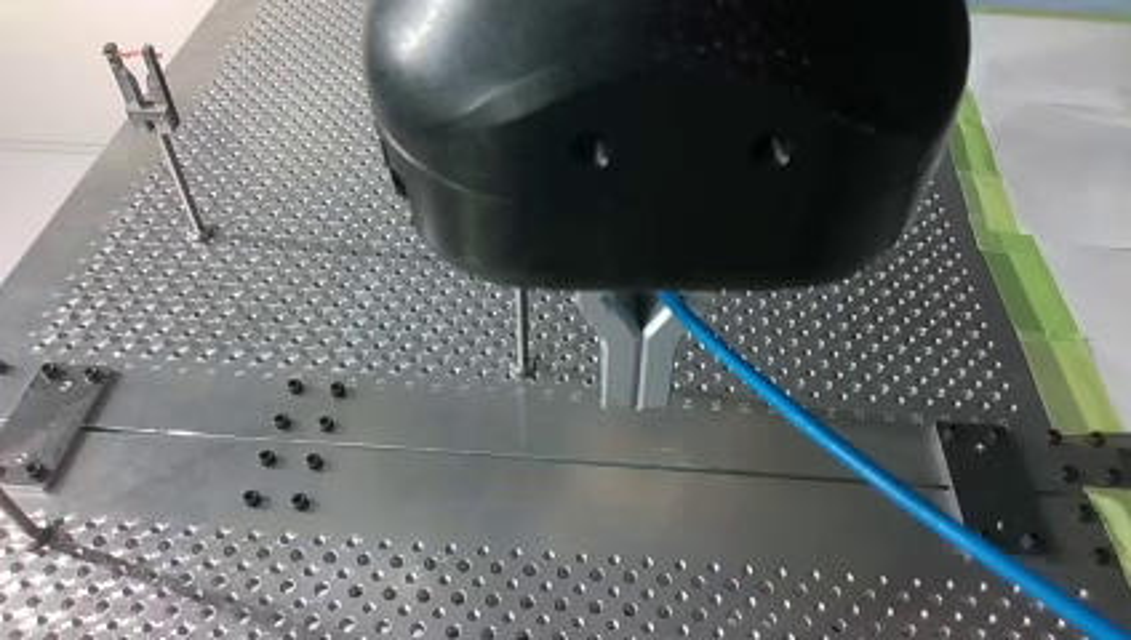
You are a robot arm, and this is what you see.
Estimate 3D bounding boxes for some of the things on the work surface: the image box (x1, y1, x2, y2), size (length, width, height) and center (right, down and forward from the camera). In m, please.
thin metal rod: [515, 288, 533, 379], [0.030, 0.009, 0.054], [-0.029, 0.013, 0.579] m

